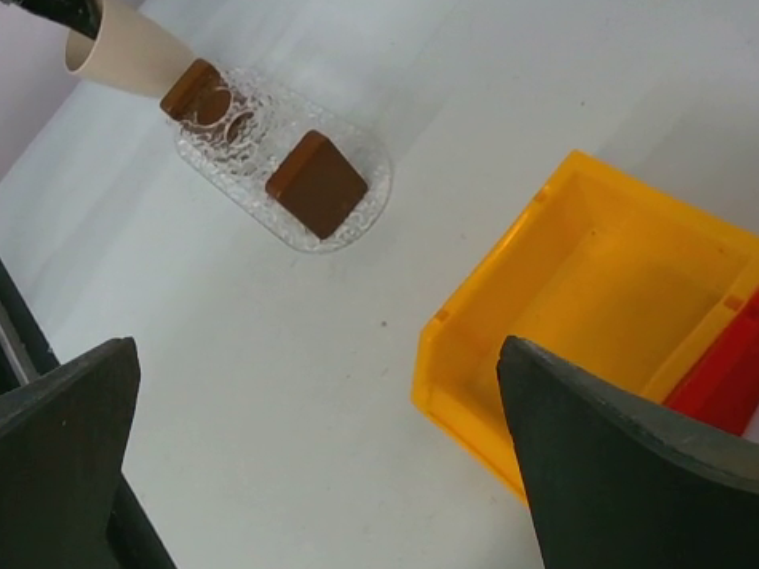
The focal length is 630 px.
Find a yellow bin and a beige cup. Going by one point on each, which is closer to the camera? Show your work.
Yellow bin: pixel (614, 275), depth ≈ 39.9 cm
Beige cup: pixel (135, 56), depth ≈ 55.8 cm
Comparison: 39.9 < 55.8
Closer to the camera: yellow bin
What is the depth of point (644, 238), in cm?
36.9
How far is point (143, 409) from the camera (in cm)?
55.4
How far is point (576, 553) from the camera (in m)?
0.105
